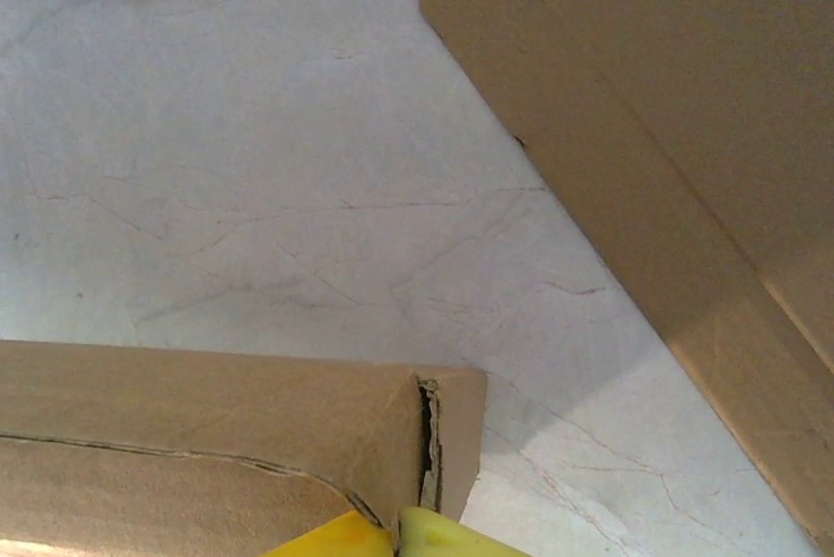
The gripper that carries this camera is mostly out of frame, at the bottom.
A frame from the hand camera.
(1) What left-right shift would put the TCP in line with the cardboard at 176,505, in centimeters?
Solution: It's 4.3 cm to the left.
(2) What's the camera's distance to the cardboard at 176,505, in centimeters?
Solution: Estimated at 10.6 cm.
